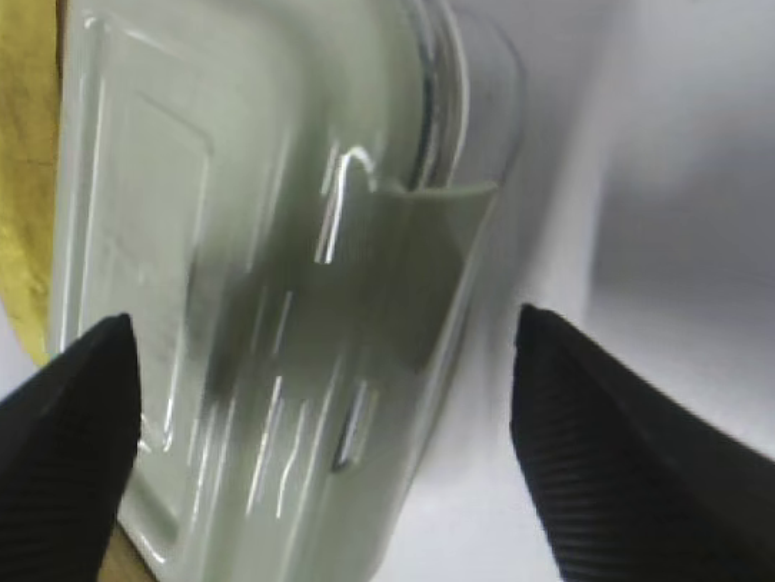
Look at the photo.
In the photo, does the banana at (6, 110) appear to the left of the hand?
yep

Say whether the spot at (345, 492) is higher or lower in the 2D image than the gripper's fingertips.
Lower.

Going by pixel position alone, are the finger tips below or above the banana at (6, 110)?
Below.

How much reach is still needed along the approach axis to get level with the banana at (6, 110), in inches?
Approximately 6.7 inches.

